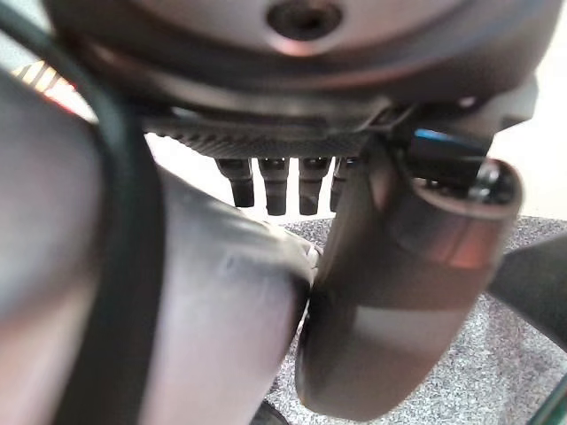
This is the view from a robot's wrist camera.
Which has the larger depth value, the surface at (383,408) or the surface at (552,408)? surface at (552,408)
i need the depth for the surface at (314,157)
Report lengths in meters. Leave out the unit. 0.085
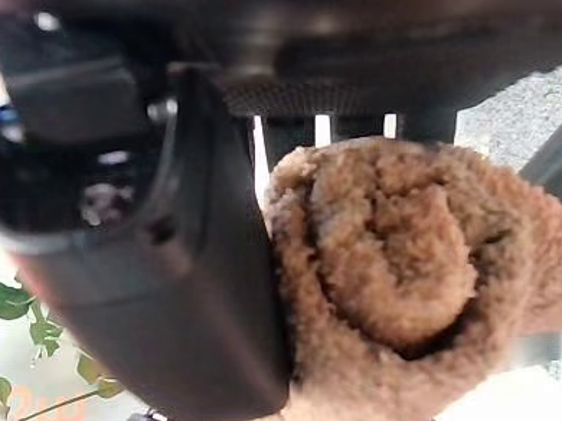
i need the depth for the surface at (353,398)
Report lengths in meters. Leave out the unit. 0.079
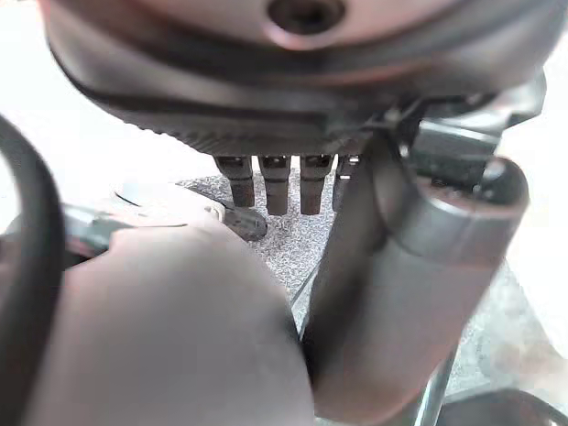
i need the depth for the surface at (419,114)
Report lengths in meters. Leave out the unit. 0.054
